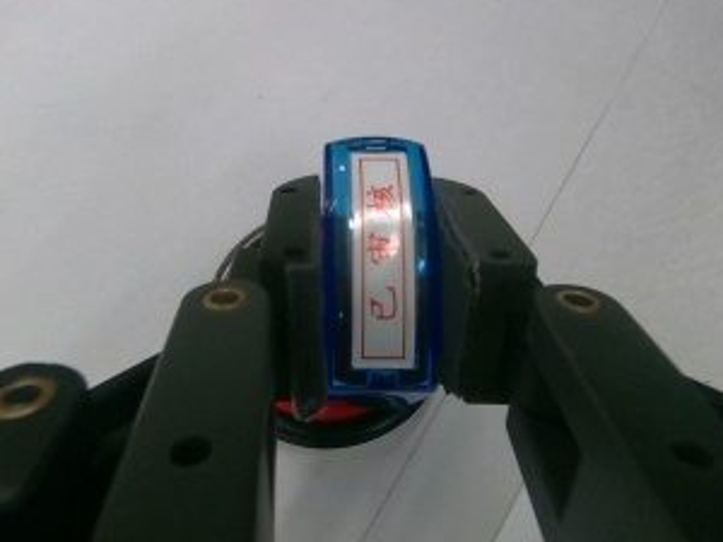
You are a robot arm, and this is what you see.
* **pixel (507,254) depth estimate (cm):** 8.7
* **farther item, pixel (449,203) vs pixel (114,189):** pixel (114,189)
* **distance to pixel (59,71) minus distance to pixel (218,403) (cm):** 12.1
* **depth at pixel (61,350) (cm):** 14.7
* **range to pixel (27,128) (cm):** 17.0
* **d(pixel (507,254), pixel (59,71)) (cm):** 17.4
* **measured distance pixel (114,189) to pixel (449,203) (cm):** 11.6
